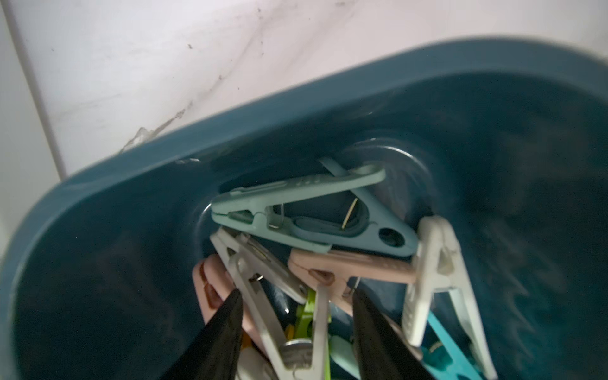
Horizontally in the image, is the white clothespin located at [438, 262] on the left or the right of the dark teal bin located at [117, 259]?
Right
Should the gripper be moved down or up in the picture so that it moves toward the dark teal bin located at [117, 259]?
Up
If the gripper has to get away from the white clothespin located at [438, 262], which way should it move vertically in the image, down or up?
Down
